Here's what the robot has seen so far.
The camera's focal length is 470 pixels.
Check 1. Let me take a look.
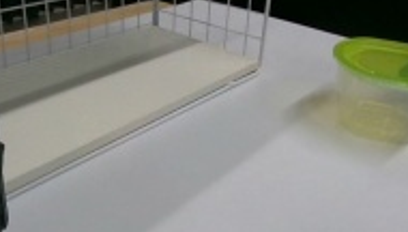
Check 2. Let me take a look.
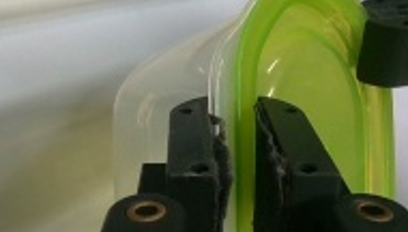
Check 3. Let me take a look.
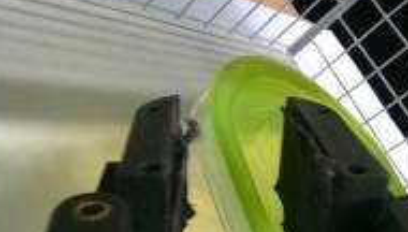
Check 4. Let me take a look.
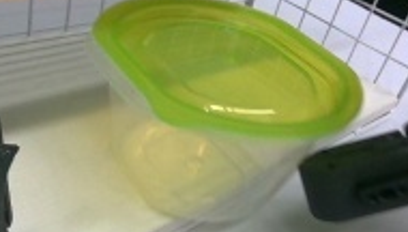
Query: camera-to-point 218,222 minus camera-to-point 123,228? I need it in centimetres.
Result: Point 218,222 is farther by 3.0 cm.
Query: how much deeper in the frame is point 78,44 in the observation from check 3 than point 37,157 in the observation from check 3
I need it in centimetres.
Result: By about 4.9 cm.
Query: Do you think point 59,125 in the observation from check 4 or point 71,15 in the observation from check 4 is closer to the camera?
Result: Point 59,125 in the observation from check 4 is closest.
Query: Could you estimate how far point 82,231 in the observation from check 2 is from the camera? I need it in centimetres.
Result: 17.6 cm, roughly.
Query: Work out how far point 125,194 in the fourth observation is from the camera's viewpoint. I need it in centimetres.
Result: About 19.6 cm.
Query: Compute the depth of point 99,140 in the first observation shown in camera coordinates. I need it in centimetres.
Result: It's 34.3 cm away.
